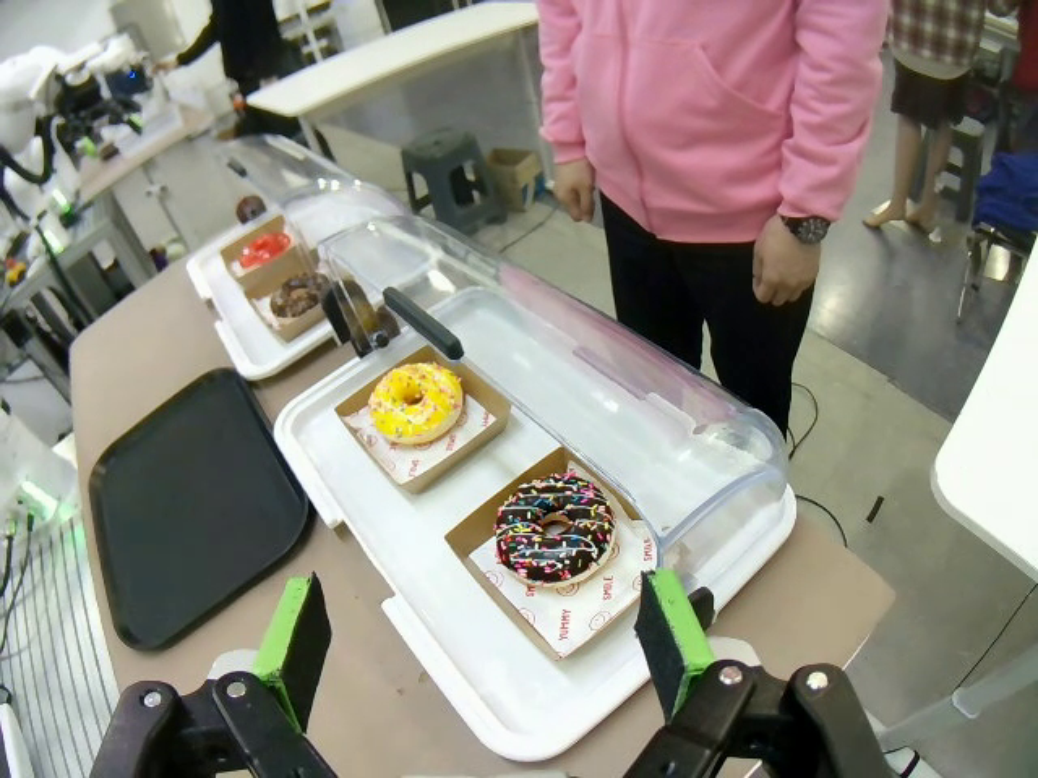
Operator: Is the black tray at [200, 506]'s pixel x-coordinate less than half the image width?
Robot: Yes
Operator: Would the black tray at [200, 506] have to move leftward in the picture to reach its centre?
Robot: No
